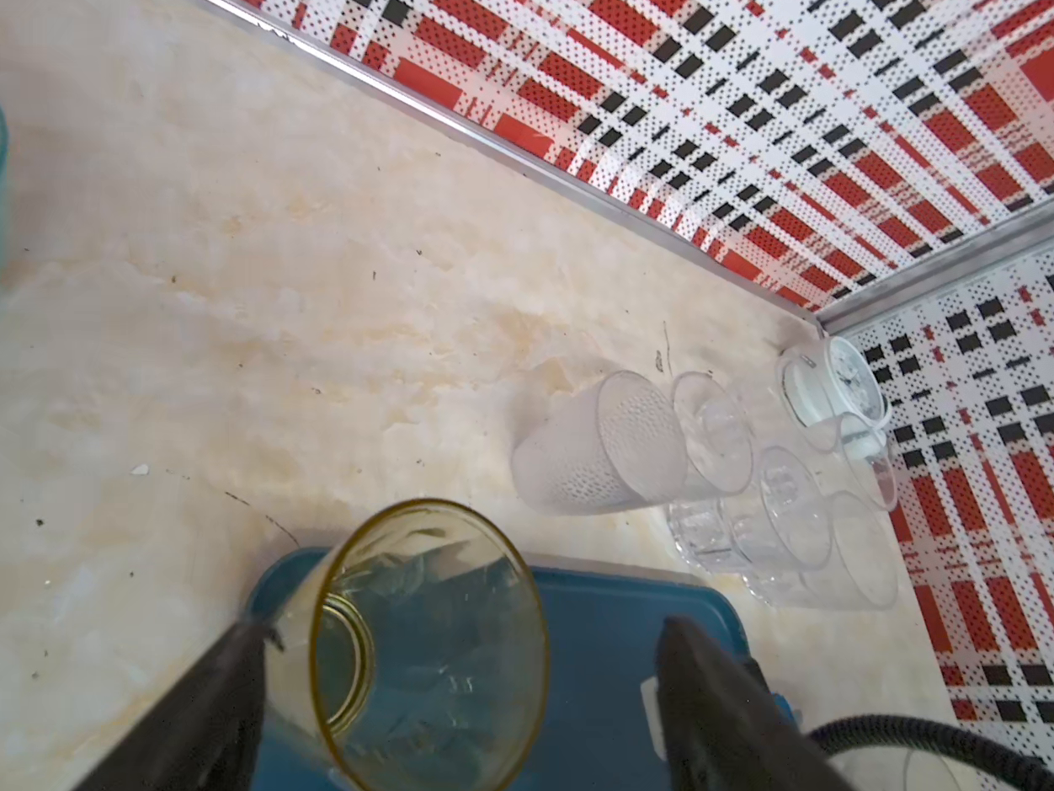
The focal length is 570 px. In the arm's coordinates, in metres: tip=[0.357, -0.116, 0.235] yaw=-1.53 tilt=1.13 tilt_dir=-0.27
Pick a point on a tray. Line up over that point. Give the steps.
Tray: pixel (588, 788)
Where the gripper would land: (296, 676)
Offset right in the picture ≈ 0.231 m
Offset up in the picture ≈ -0.042 m
Picture right, in the arm's axes = (cos(yaw), sin(yaw)) = (cos(-1.53), sin(-1.53)) = (0.041, -0.999)
Picture up, in the arm's axes = (-sin(yaw), cos(yaw)) = (0.999, 0.041)
Move = offset right × picture right + offset up × picture up = 0.231 × (0.041, -0.999) + (-0.042) × (0.999, 0.041) = (-0.032, -0.232) m
New position = tip + move = (0.357, -0.116) + (-0.032, -0.232) = (0.325, -0.348) m
Length of the move = √((-0.032)² + (-0.232)²) = 0.234 m
Lined up before moving (within 0.02 m)? 0.234 ≥ 0.02, so no
